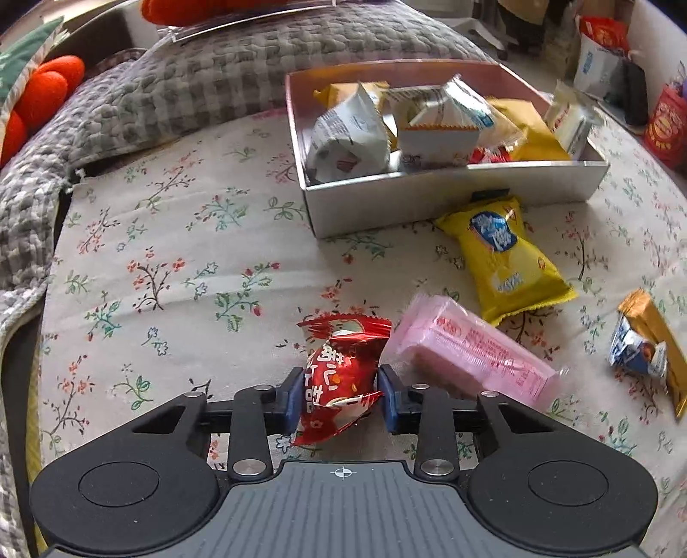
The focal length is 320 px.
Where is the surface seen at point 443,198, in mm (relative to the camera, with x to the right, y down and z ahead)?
(65, -64, 196)

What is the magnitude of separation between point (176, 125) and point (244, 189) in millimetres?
157

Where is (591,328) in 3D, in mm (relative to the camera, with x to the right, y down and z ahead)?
(164, 21, 166)

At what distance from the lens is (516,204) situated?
18.6 centimetres

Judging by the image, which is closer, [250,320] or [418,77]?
[250,320]

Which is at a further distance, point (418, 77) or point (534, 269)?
point (418, 77)

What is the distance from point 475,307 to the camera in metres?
0.185

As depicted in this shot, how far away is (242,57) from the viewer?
0.873 feet

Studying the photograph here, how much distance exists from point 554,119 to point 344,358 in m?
0.276

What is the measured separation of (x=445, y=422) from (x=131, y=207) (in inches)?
11.90

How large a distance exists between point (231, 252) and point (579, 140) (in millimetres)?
293

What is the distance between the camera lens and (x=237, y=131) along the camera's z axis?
28.6cm

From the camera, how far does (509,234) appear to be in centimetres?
17.2

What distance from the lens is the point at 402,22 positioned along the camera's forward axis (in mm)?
288

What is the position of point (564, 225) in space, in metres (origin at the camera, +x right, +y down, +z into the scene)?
(0.175, -0.057, 0.208)

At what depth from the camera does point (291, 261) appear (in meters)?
0.206

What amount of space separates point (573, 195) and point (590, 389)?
16.0 cm

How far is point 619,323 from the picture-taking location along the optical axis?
0.525 feet

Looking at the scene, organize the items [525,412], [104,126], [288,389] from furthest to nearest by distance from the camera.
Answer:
[104,126], [288,389], [525,412]

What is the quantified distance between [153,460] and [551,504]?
0.084m

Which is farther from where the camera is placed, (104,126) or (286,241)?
(104,126)

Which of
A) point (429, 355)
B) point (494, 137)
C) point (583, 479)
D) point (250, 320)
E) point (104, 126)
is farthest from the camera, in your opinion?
point (104, 126)

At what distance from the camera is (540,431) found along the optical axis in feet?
0.234
